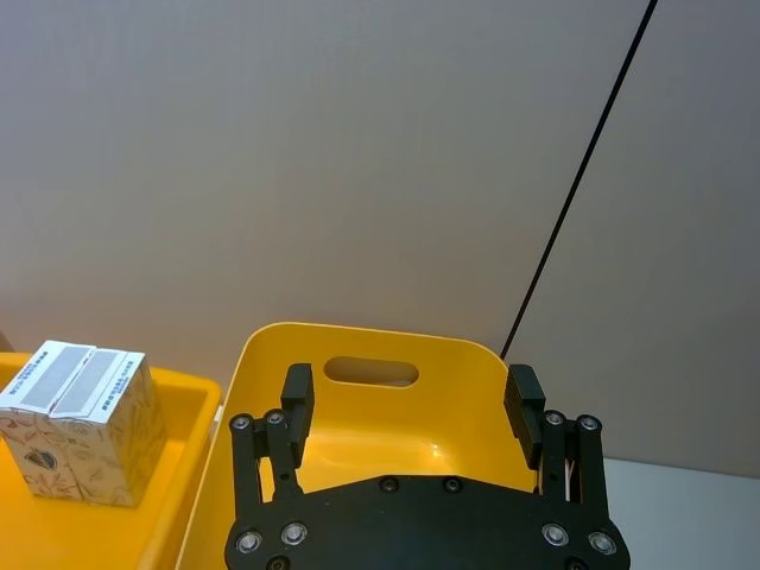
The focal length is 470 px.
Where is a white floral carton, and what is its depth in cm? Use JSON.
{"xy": [107, 416], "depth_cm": 28.3}
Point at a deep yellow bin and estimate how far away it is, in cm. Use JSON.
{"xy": [442, 424], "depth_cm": 42.9}
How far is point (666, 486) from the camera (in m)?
0.448
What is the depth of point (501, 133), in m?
0.288
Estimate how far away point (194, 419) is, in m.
0.372
